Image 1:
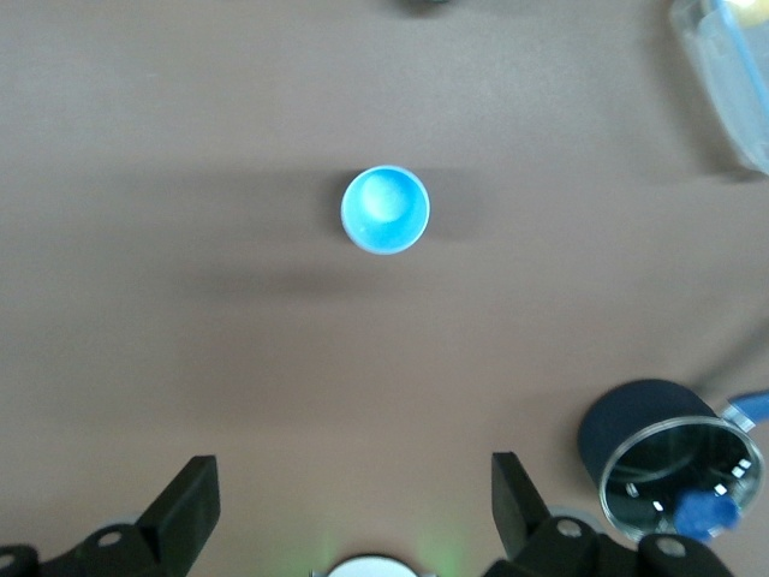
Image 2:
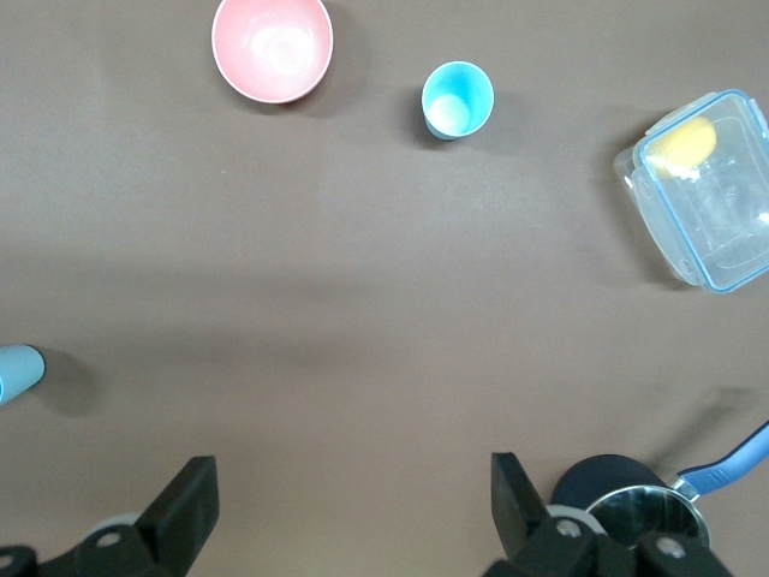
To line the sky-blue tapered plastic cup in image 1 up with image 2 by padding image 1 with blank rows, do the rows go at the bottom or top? Bottom
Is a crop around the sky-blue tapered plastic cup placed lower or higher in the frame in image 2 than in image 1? Higher
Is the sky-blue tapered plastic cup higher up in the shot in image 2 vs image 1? Yes
